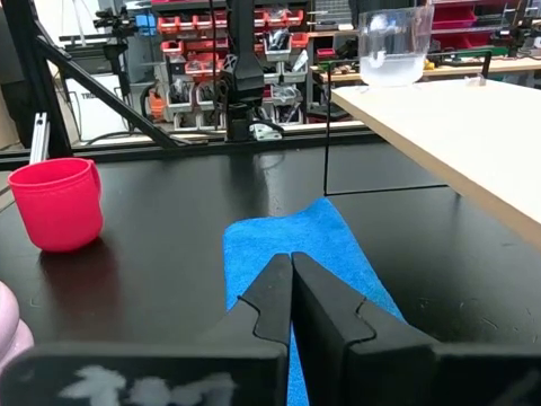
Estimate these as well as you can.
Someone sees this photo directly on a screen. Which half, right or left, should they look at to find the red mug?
left
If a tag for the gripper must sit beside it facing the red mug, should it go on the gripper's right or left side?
left
